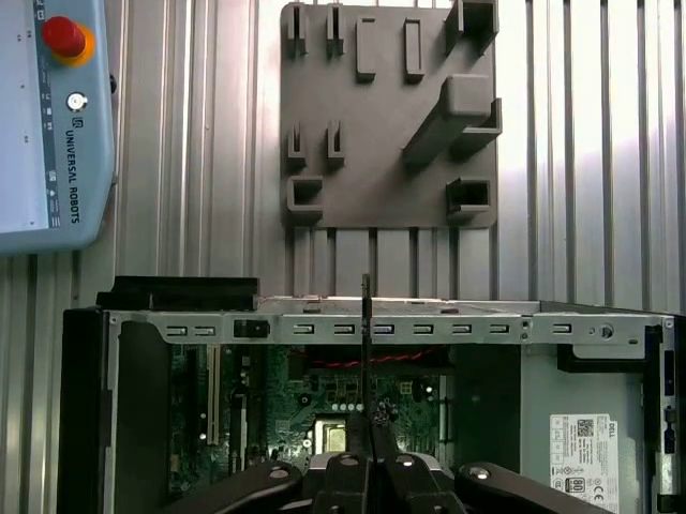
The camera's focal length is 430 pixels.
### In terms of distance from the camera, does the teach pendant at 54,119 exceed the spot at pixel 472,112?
yes

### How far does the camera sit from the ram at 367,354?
19.3 cm

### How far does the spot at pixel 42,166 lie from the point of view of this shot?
35.9 cm

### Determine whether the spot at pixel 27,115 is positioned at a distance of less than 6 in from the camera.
no

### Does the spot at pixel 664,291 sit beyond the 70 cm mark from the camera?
no

